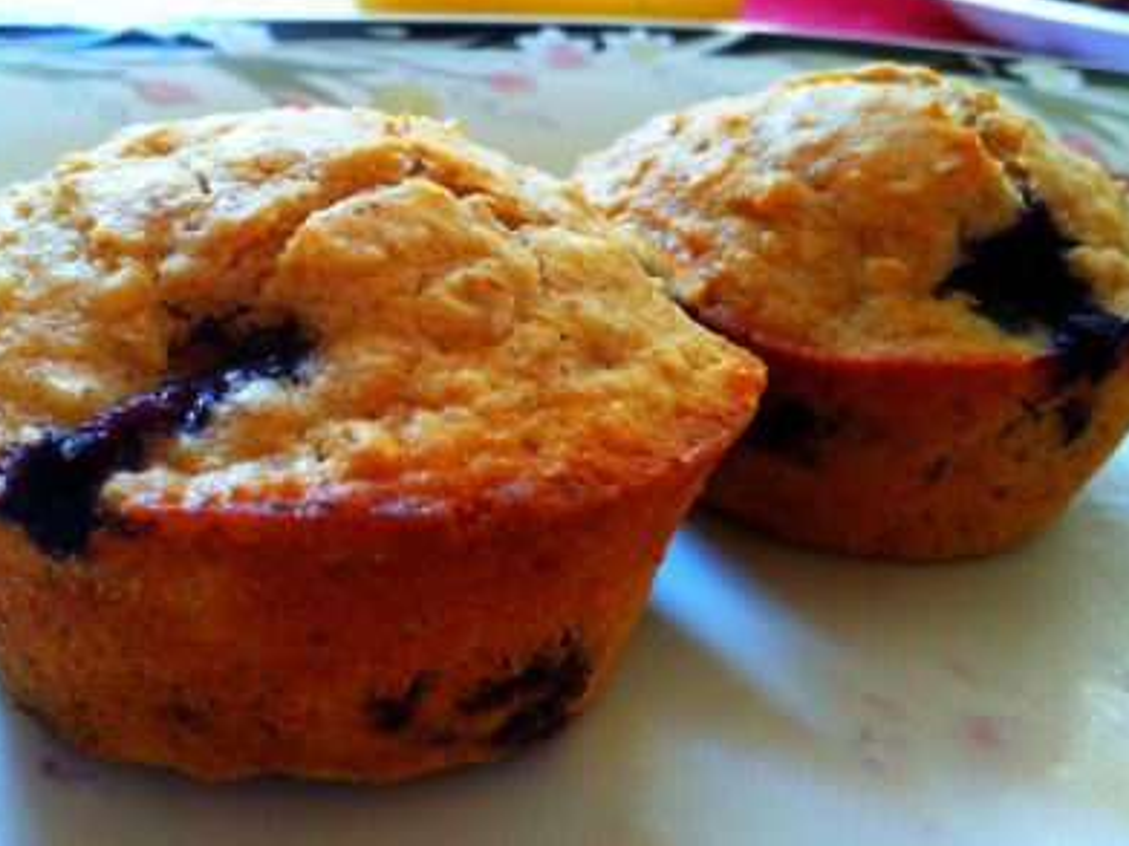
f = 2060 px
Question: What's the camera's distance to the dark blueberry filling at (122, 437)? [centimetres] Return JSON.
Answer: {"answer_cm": 16.0}

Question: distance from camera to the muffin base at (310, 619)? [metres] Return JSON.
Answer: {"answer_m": 0.161}

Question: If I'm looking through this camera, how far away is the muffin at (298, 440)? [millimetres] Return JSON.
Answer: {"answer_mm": 161}

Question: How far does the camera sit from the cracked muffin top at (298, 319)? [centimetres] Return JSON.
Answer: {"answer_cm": 17.0}

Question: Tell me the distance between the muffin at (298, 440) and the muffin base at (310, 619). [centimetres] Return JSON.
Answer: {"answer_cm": 1.4}

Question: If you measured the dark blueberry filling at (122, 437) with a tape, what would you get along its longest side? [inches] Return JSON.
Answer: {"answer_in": 1.1}

